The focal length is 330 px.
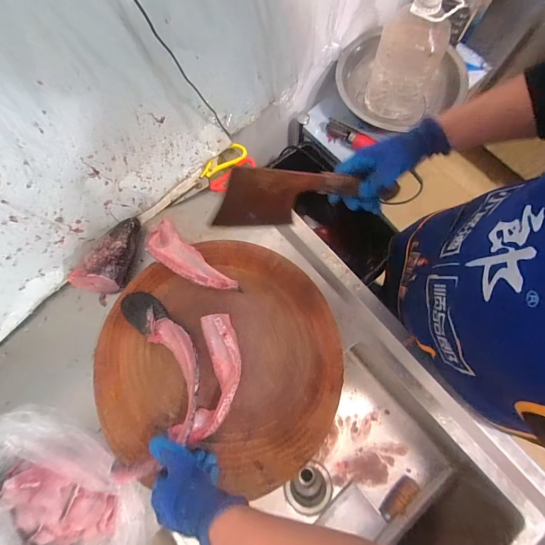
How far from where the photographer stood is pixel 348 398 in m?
0.887

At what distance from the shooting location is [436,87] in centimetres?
89.0

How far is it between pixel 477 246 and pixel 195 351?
1.457ft

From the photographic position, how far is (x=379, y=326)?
0.638 metres

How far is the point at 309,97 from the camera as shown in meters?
1.000

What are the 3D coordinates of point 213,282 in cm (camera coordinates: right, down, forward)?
(-10.5, 1.5, 59.4)

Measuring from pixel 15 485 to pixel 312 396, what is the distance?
0.523 m

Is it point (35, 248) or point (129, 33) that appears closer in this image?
point (129, 33)

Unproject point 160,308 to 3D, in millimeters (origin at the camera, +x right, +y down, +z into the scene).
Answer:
(-199, 62, 599)

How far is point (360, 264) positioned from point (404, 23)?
679 millimetres

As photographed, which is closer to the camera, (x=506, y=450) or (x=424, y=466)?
(x=506, y=450)

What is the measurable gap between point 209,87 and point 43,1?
0.296 m

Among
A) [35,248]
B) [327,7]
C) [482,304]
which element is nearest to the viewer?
[482,304]

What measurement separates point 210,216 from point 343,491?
29.50 inches

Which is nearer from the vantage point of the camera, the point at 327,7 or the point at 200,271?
the point at 200,271

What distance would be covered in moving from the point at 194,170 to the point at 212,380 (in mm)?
436

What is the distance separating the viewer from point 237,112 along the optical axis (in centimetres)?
70.3

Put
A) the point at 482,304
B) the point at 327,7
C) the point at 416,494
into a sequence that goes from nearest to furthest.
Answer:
1. the point at 482,304
2. the point at 416,494
3. the point at 327,7

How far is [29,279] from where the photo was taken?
25.63 inches

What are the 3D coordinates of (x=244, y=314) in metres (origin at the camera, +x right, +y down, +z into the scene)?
(-0.049, 0.073, 0.597)

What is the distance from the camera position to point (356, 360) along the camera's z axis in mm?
885

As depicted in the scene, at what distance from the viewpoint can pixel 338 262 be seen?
0.658 m

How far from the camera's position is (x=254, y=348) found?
58.5cm
